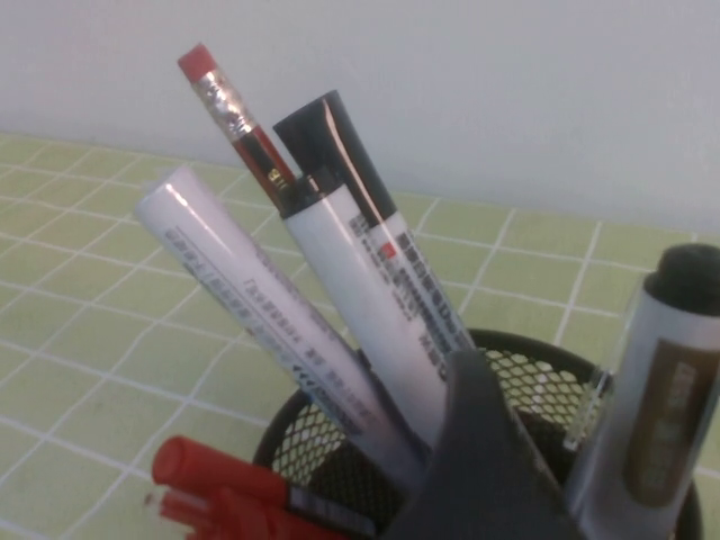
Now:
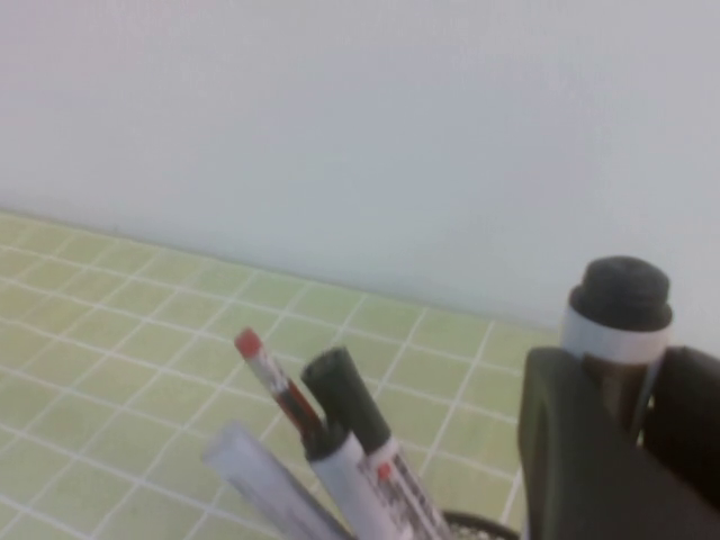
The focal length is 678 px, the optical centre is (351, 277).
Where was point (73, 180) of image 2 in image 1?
[42, 82]
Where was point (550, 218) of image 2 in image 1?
[578, 74]
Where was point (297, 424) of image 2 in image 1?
[265, 182]
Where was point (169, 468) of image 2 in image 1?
[142, 361]
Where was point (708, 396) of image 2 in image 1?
on the gripper
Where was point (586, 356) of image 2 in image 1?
on the gripper
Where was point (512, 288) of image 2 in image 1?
[532, 168]
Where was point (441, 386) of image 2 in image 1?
[453, 273]
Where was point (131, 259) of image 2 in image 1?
[106, 165]
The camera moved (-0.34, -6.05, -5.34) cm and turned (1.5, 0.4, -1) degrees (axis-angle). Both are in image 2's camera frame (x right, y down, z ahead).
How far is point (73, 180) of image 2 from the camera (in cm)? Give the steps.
In image 1: (42, 82)
Lens distortion: small
Corrected for the turn = (42, 82) rotated by (-1.5, -0.4, 1) degrees = (42, 95)
Parallax in y = 95 - 180 = -85 px
Pixels from centre = 95 - 277 = -182 px
Depth = (focal length * move down - pixels from centre * move ahead) / parallax = (678 * (-6.05) - (-182) * (-5.34)) / (-85) = (-4101.9 - 971.88) / (-85) = -5073.78 / (-85) = 59.7 cm
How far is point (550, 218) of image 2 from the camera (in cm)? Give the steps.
In image 1: (578, 74)
Lens distortion: small
Corrected for the turn = (578, 74) rotated by (-1.5, -0.4, 1) degrees = (574, 98)
Parallax in y = 98 - 218 = -120 px
Pixels from centre = 98 - 277 = -179 px
Depth = (focal length * move down - pixels from centre * move ahead) / parallax = (678 * (-6.05) - (-179) * (-5.34)) / (-120) = (-4101.9 - 955.86) / (-120) = -5057.76 / (-120) = 42.1 cm
